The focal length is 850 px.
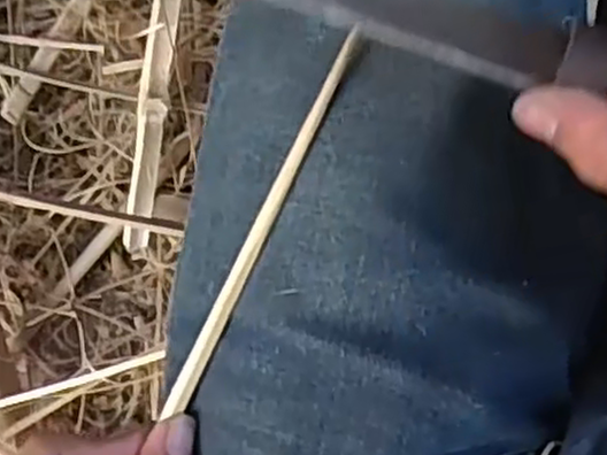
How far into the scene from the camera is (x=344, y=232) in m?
0.295

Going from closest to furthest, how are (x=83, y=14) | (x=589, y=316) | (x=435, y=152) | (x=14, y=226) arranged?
(x=435, y=152)
(x=589, y=316)
(x=83, y=14)
(x=14, y=226)

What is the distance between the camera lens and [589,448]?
0.308 metres

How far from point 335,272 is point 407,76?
73 millimetres

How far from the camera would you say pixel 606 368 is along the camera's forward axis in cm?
34.1

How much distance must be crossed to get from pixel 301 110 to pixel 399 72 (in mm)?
37

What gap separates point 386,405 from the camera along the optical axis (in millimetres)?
285

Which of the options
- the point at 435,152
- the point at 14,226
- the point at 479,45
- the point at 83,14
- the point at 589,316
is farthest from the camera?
the point at 14,226

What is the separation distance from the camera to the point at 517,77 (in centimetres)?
26.5

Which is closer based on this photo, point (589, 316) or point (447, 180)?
point (447, 180)

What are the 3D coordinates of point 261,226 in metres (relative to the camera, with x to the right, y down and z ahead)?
(-0.015, 0.000, 0.309)

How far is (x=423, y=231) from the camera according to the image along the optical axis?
295 mm

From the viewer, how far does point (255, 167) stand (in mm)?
312

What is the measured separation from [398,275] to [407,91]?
0.064 m

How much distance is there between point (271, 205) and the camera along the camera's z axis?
308 millimetres

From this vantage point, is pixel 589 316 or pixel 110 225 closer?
pixel 589 316

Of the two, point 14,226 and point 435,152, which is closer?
point 435,152

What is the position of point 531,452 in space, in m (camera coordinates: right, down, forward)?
(0.085, 0.084, 0.323)

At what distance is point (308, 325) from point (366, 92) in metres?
0.085

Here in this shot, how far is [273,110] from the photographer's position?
312 mm

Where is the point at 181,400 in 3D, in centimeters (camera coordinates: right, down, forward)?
(-4.6, 6.5, 32.0)

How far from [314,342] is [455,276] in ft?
0.178

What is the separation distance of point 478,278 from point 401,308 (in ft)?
0.098
